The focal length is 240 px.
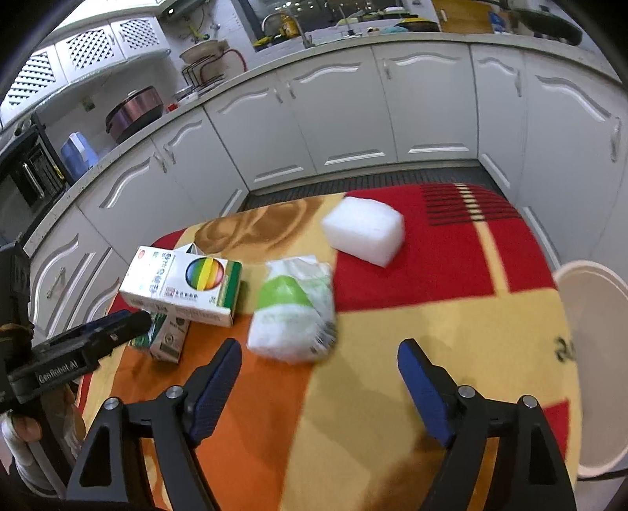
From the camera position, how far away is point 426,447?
3.87 inches

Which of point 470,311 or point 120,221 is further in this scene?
point 120,221

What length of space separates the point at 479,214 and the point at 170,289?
278mm

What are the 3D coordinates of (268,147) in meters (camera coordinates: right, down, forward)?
(-0.258, -0.724, 1.177)

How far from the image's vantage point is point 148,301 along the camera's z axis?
164 millimetres

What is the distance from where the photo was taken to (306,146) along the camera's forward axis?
115.0 cm

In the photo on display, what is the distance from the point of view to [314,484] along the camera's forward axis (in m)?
0.103

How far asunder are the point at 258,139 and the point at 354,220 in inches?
48.78

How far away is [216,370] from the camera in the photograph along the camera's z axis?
0.086m

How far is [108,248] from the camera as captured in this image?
58.2 cm

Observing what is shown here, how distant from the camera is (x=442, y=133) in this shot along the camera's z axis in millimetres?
931

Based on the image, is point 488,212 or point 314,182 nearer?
point 488,212

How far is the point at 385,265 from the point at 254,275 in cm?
12.0

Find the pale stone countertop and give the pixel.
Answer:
(236, 75)

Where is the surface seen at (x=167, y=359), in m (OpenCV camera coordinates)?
(-0.134, 0.072, 0.181)

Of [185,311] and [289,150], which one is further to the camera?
[289,150]

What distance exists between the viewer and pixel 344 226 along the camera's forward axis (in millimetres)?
183

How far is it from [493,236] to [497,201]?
6.1 cm
